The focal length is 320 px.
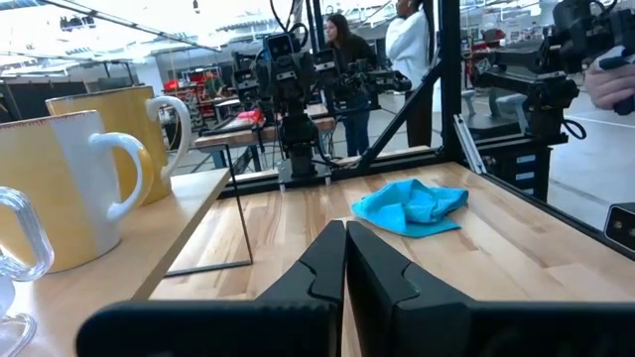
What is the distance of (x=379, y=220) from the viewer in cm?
52.7

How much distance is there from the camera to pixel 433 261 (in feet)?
1.42

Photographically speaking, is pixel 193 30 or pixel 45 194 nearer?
pixel 45 194

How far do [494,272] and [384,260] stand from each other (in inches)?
15.32

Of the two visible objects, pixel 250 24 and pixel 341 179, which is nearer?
pixel 341 179

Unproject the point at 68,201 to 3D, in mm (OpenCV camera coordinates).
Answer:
(-168, 14, 213)

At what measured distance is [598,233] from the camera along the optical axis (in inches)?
16.87

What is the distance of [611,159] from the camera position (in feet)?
9.12

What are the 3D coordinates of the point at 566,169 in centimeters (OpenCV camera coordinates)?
(210.9, -10.3, 272.3)

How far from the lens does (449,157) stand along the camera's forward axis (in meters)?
0.81

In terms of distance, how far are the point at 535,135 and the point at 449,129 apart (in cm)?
21.6

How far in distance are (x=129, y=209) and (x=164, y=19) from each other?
482.4 centimetres

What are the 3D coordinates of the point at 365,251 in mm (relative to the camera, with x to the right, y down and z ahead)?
(12, 18, 81)

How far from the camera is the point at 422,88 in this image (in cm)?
73.6

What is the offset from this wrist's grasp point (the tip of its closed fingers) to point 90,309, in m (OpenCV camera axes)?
(-0.148, 0.058, 0.081)

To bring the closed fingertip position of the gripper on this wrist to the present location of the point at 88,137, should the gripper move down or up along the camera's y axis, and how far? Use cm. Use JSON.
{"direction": "up", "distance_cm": 4.9}

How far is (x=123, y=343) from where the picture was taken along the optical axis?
35 millimetres

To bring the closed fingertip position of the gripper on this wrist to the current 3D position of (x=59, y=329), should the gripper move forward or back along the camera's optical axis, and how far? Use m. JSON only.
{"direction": "forward", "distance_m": 0.070}

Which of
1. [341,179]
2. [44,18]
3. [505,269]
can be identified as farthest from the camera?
[44,18]

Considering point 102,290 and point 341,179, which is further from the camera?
point 341,179

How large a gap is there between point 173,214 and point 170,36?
15.449 ft

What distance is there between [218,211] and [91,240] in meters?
0.49

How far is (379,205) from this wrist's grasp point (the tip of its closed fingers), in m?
0.45

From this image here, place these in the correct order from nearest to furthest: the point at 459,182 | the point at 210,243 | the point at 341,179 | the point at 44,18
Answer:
1. the point at 210,243
2. the point at 459,182
3. the point at 341,179
4. the point at 44,18

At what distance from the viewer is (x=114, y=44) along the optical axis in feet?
13.73

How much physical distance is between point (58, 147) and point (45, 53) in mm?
5509

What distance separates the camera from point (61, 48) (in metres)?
4.17
